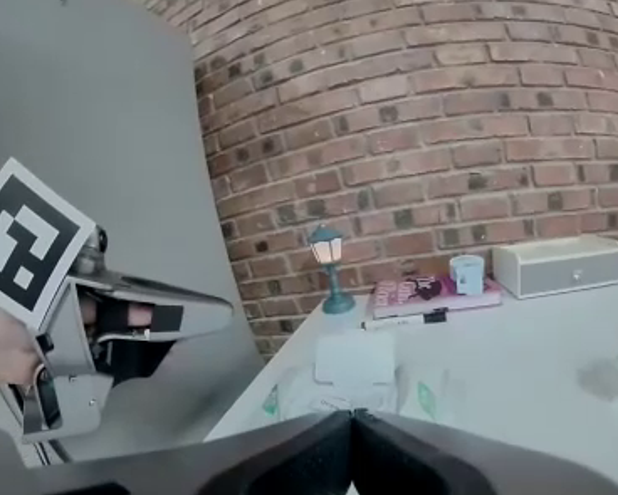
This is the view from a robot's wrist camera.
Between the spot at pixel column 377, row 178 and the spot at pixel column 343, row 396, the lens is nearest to the spot at pixel column 343, row 396.
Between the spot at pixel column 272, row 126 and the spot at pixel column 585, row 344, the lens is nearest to the spot at pixel column 585, row 344.
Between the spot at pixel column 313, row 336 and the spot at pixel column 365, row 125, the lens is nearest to the spot at pixel column 313, row 336.
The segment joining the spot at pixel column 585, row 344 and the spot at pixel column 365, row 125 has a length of 56.9 cm.
